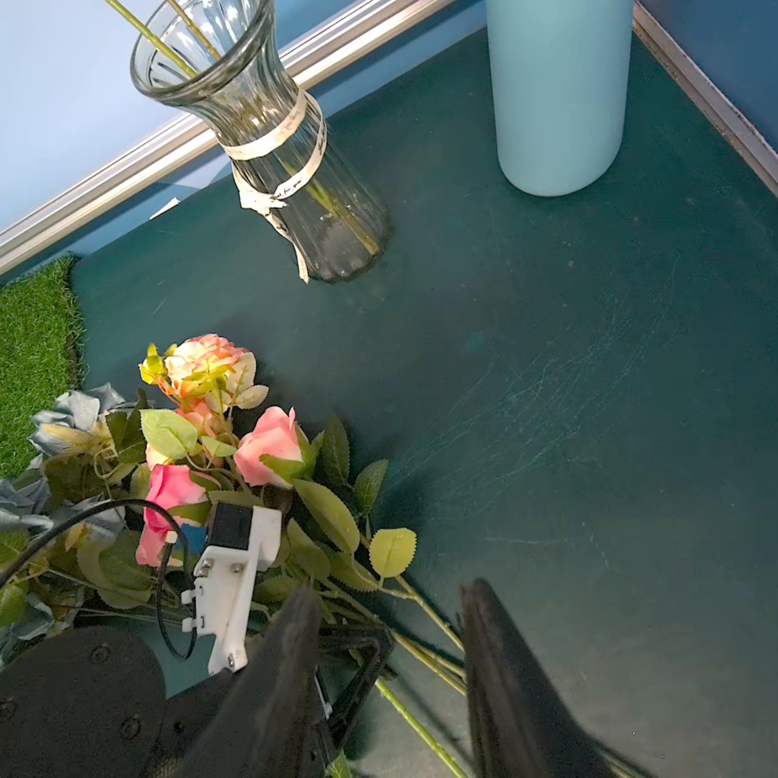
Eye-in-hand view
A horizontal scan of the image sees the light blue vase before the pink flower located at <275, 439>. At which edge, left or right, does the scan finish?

Left

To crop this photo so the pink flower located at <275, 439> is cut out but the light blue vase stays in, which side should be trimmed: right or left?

Left

